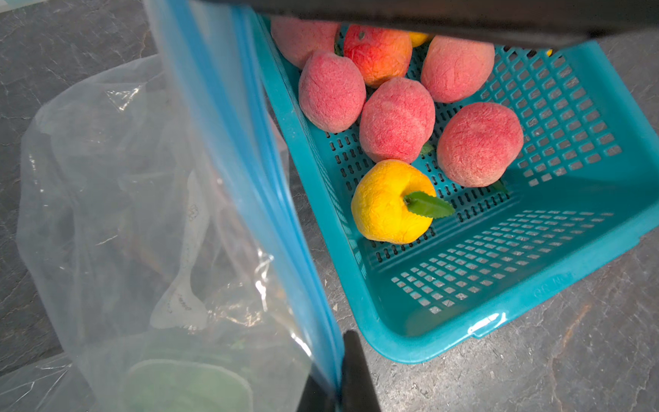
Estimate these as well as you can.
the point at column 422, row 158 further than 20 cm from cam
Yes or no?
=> yes
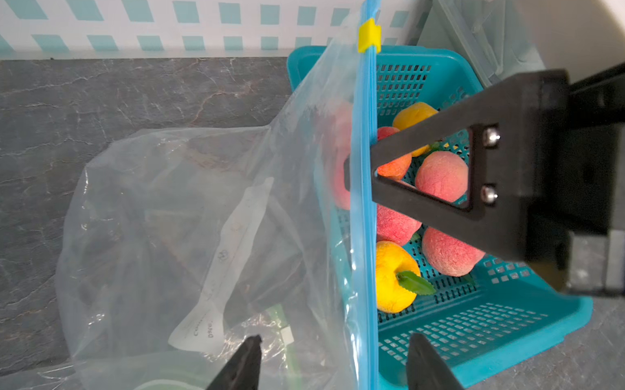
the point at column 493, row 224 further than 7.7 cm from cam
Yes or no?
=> yes
